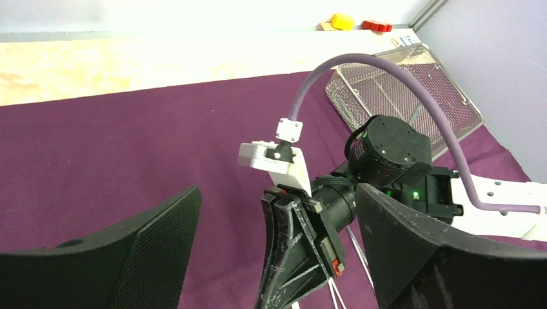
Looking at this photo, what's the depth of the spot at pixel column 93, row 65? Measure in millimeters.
418 mm.
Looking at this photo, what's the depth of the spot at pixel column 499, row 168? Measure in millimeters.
713 mm.
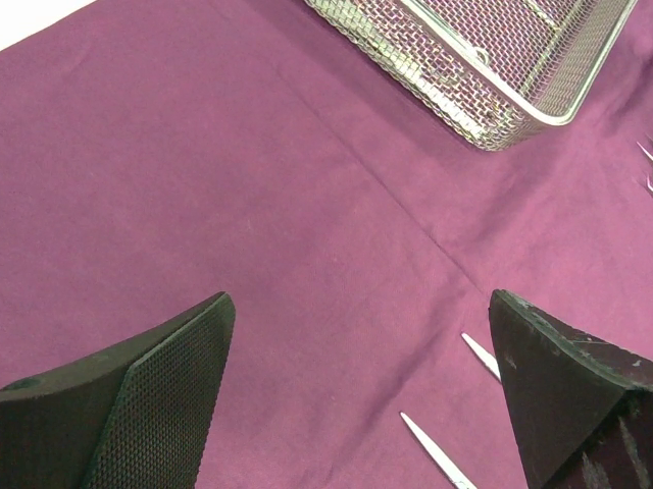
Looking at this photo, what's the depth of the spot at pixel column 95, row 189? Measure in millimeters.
256 mm.
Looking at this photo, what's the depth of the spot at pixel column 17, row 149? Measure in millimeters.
251 mm.
